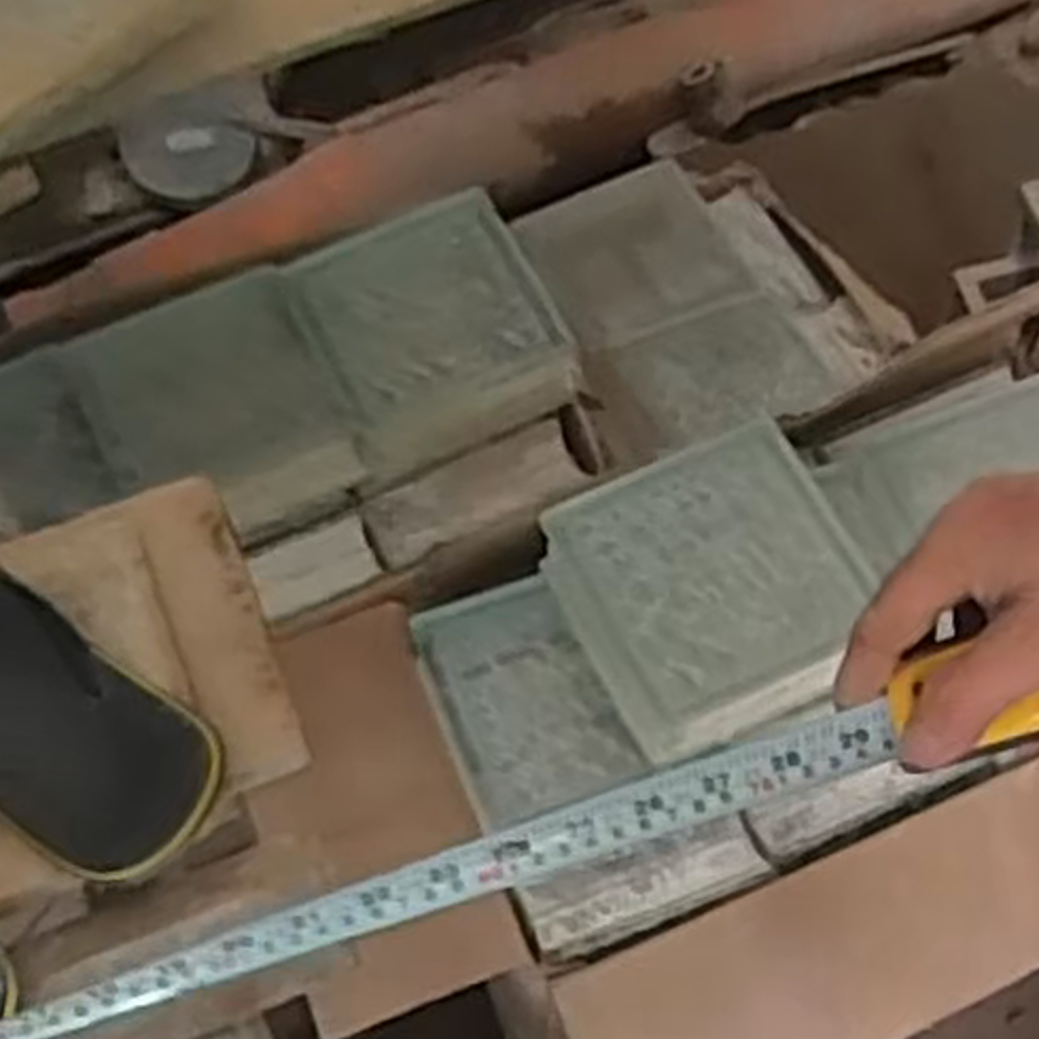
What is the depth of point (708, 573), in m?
1.016
